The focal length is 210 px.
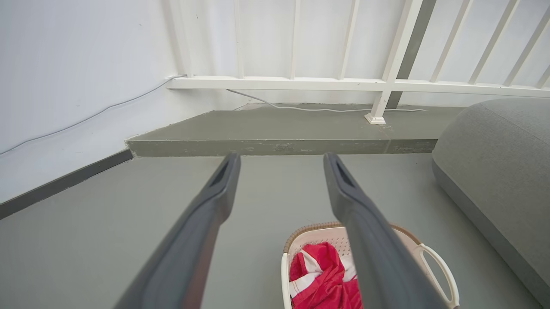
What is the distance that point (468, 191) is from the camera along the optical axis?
543 millimetres

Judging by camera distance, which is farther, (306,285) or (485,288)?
(485,288)

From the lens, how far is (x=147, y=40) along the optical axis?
0.659 m

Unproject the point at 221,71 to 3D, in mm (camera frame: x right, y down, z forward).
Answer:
(-226, -333, 914)

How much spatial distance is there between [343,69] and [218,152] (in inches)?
22.28

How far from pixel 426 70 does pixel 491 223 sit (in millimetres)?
794

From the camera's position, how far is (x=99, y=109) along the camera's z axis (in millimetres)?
650

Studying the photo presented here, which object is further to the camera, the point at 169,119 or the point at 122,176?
the point at 169,119

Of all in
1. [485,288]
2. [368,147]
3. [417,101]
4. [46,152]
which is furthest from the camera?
[417,101]

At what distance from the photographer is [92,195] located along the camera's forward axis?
2.130 feet

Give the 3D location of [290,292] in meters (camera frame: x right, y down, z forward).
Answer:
(0.031, 0.268, 0.380)

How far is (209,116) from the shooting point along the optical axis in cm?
92.7

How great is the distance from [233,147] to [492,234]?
2.609 ft

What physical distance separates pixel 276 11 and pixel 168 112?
0.607 metres

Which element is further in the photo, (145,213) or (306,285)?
(145,213)

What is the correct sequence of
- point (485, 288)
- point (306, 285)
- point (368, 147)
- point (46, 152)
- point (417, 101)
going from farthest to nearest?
point (417, 101), point (368, 147), point (46, 152), point (485, 288), point (306, 285)

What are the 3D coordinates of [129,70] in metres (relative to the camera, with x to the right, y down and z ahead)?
(-0.462, -0.248, 0.658)

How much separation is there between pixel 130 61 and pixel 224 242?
62.3 centimetres

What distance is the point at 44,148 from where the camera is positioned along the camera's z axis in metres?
0.589

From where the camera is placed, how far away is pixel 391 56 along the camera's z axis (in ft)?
2.564

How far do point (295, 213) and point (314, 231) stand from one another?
0.186 meters

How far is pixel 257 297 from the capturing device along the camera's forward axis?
44.3 cm

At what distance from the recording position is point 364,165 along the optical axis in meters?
0.792
